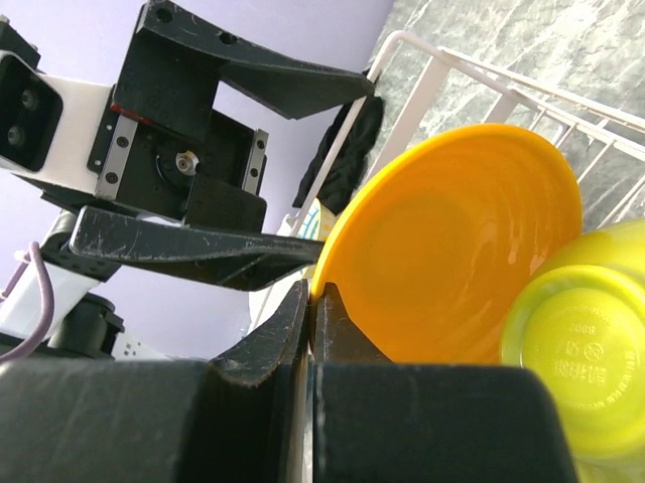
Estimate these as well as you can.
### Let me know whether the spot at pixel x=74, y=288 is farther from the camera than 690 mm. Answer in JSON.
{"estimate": false}

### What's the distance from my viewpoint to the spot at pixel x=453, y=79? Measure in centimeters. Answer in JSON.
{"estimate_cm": 40.8}

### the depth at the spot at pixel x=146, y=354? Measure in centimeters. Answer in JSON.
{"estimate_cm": 58.4}

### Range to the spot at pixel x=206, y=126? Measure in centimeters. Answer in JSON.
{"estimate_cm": 22.3}

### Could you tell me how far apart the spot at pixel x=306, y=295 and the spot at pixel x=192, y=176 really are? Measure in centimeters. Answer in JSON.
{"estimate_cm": 13.9}

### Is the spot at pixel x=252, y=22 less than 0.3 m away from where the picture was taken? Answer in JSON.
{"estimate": false}

